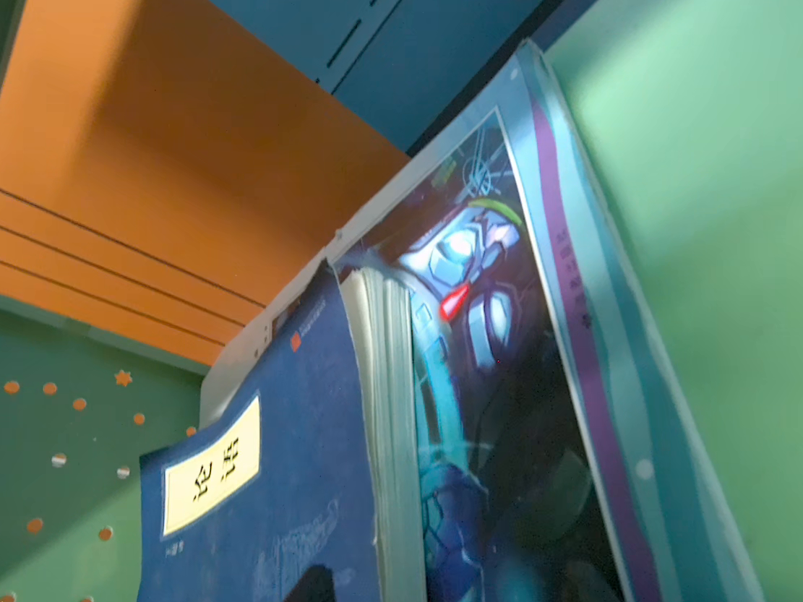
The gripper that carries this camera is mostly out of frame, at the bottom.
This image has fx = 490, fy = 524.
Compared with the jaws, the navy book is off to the left.
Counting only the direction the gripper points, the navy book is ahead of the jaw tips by 7 centimeters.
